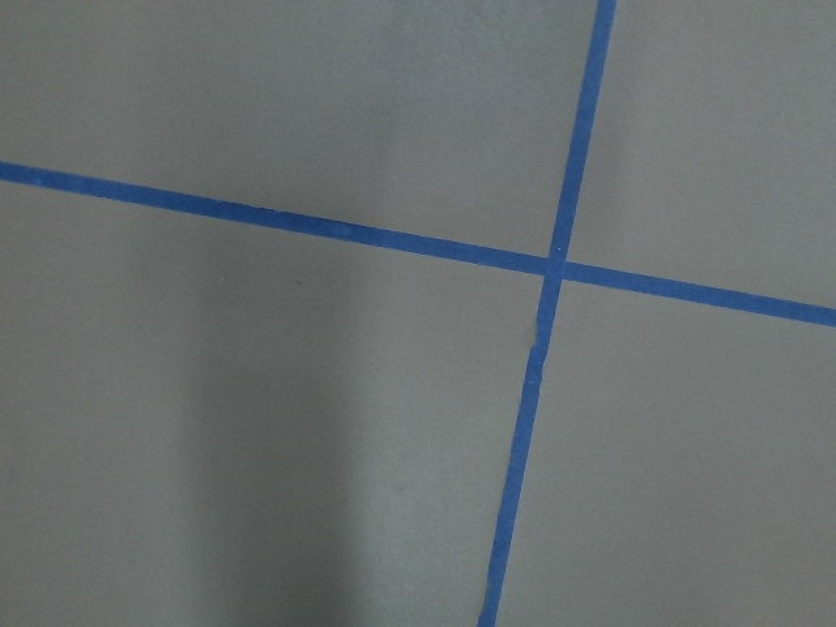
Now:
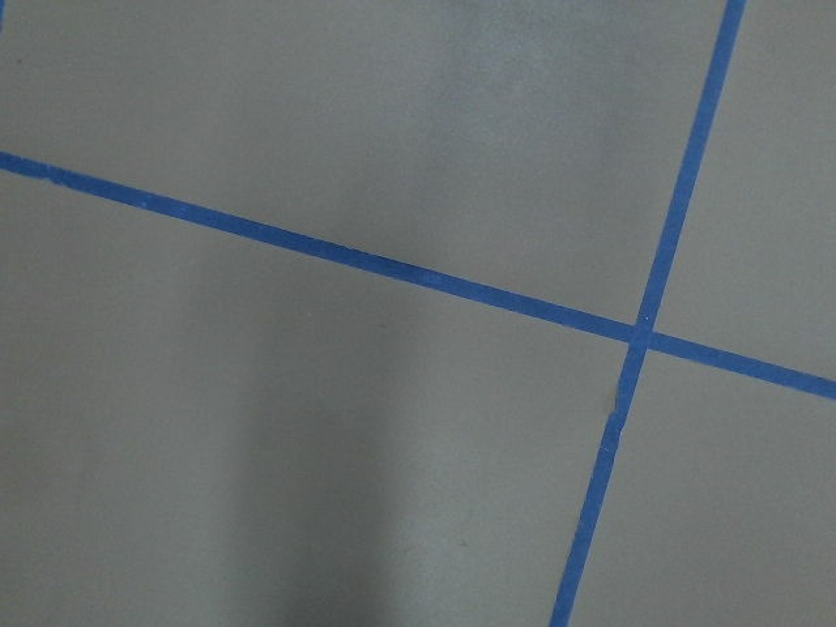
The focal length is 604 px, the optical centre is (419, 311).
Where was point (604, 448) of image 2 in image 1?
[528, 381]
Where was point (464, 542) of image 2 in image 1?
[401, 486]
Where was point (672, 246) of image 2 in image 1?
[578, 174]
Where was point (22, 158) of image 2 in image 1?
out of view
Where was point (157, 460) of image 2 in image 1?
[85, 439]
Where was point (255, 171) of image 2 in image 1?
[149, 136]
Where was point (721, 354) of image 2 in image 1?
[635, 278]
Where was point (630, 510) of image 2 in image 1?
[559, 438]
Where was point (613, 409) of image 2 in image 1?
[534, 342]
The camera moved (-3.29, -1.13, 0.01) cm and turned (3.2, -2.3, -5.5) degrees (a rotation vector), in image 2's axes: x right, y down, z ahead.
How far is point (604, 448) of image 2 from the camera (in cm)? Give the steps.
Same point in image 1: (528, 381)
Lens distortion: small
With the camera's turn undone = (528, 381) rotated by (-3.2, 2.3, 5.5) degrees = (545, 428)
Disparity in x = 545 − 604 = -59 px
Pixels from centre = 545 − 419 = 126 px
Depth = (focal length × move right − pixels from centre × move ahead) ÷ disparity = (604 × (-3.29) − 126 × 0.01) ÷ (-59) = (-1987.16 − 1.26) ÷ (-59) = -1988.42 ÷ (-59) = 33.7 cm
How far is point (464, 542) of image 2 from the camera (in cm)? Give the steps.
Same point in image 1: (401, 486)
Lens distortion: small
With the camera's turn undone = (401, 486) rotated by (-3.2, 2.3, 5.5) degrees = (407, 522)
Disparity in x = 407 − 464 = -57 px
Pixels from centre = 407 − 419 = -12 px
Depth = (focal length × move right − pixels from centre × move ahead) ÷ disparity = (604 × (-3.29) − (-12) × 0.01) ÷ (-57) = (-1987.16 − (-0.12)) ÷ (-57) = -1987.04 ÷ (-57) = 34.9 cm
